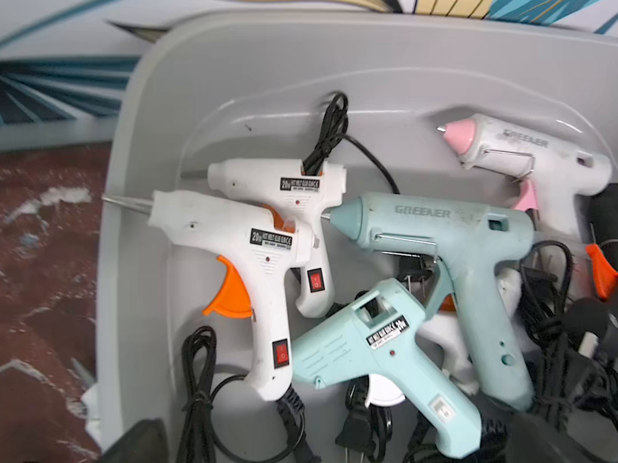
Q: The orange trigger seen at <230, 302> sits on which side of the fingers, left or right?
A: left
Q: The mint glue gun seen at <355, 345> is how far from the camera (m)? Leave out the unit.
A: 0.246
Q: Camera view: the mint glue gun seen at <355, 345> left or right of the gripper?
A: right
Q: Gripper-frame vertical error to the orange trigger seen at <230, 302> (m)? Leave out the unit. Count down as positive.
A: 0.062
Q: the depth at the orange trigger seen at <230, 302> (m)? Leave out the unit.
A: 0.234
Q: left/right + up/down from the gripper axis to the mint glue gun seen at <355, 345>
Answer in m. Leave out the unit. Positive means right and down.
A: 0.012, 0.092
